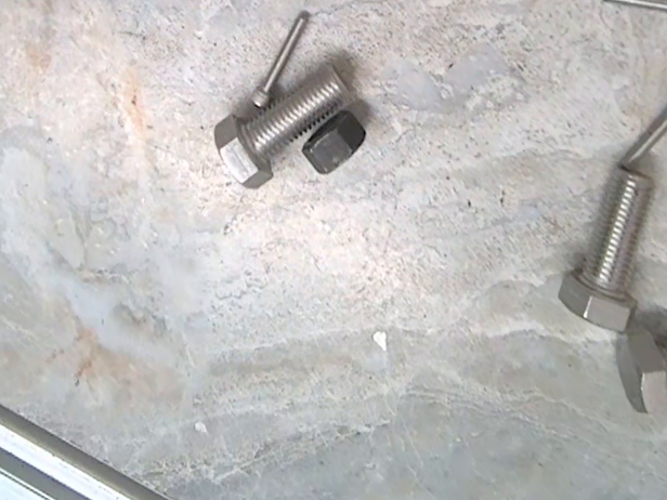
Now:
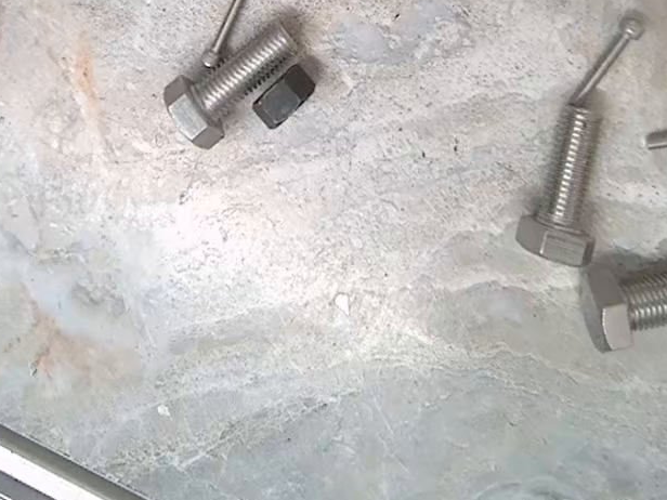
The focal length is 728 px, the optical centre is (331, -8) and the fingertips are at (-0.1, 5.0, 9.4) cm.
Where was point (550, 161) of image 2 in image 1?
[596, 220]
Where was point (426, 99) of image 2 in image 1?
[475, 149]
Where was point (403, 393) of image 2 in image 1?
[435, 428]
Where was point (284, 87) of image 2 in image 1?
[335, 136]
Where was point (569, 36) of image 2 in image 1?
[624, 97]
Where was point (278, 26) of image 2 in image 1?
[330, 71]
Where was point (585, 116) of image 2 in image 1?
[636, 183]
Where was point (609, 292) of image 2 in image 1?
[648, 355]
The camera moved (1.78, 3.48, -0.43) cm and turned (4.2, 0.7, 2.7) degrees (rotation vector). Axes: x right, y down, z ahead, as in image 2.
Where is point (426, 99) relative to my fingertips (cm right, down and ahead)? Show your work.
In image 1: (475, 149)
Lens distortion: small
With the camera's turn undone = (475, 149) rotated by (-4.2, -0.7, -2.7) degrees = (477, 198)
Disparity in y = 198 - 99 = 99 px
Pixels from centre = 198 - (-8) = 206 px
Depth = (focal length * move down - pixels from centre * move ahead) / disparity = (728 * 3.48 - 206 * (-0.43)) / 99 = (2533.44 - (-88.58)) / 99 = 2622.02 / 99 = 26.5 cm
Right of the camera ~ 3.4 cm
Down from the camera ~ 3.6 cm
Offset = (right, down, depth) - fingertips = (3.4, 3.6, 26.5) - (-0.1, 5.0, 9.4) = (3.5, -1.4, 17.1) cm
Would closing now pinch that exact spot? no
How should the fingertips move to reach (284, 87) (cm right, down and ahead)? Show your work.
In image 1: (335, 136)
Lens distortion: small
With the camera's turn undone = (335, 136) rotated by (-4.2, -0.7, -2.7) degrees = (334, 192)
Disparity in y = 192 - 87 = 105 px
Pixels from centre = 192 - (-8) = 200 px
Depth = (focal length * move down - pixels from centre * move ahead) / disparity = (728 * 3.48 - 200 * (-0.43)) / 105 = (2533.44 - (-86)) / 105 = 2619.44 / 105 = 24.9 cm
Right of the camera ~ -1.6 cm
Down from the camera ~ 3.0 cm
Offset = (right, down, depth) - fingertips = (-1.6, 3.0, 24.9) - (-0.1, 5.0, 9.4) = (-1.5, -2.0, 15.5) cm
Would closing now pinch that exact spot? no
